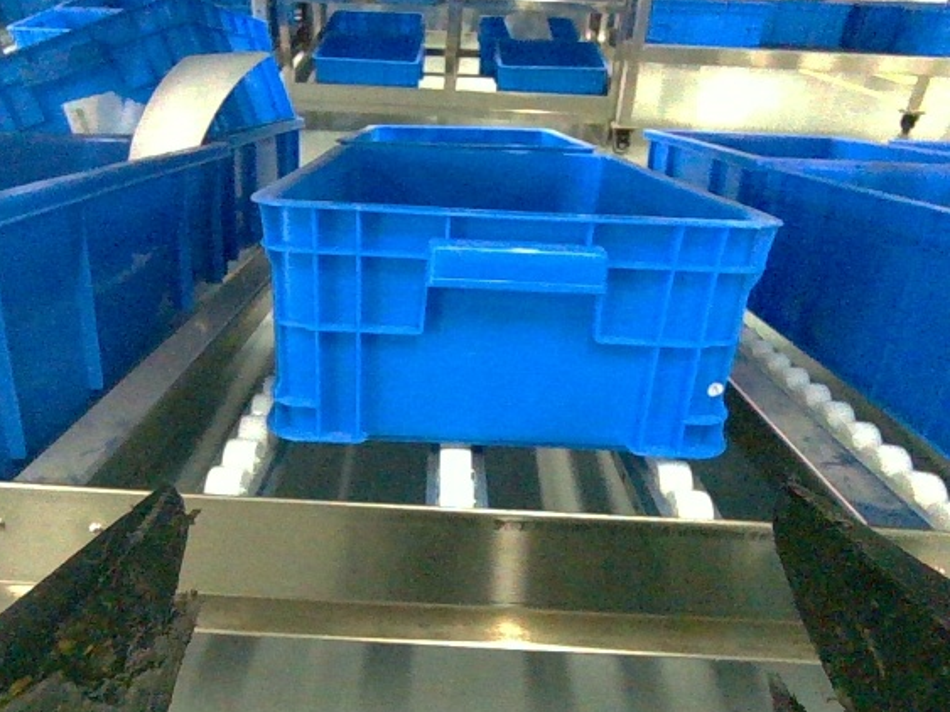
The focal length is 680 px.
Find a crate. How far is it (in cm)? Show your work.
Position in the image: (512, 297)
Opposite edges: (274, 279), (746, 300)
Span in pixels = √((746 − 274)² + (300 − 279)²) = 472 px
Physical span ≈ 28.7 cm
Depth = focal length × physical span ÷ span in pixels = 680 × 28.7 ÷ 472 = 41.3 cm
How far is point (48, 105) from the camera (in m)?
0.792
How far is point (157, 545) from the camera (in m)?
0.086
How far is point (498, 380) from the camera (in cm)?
43.4
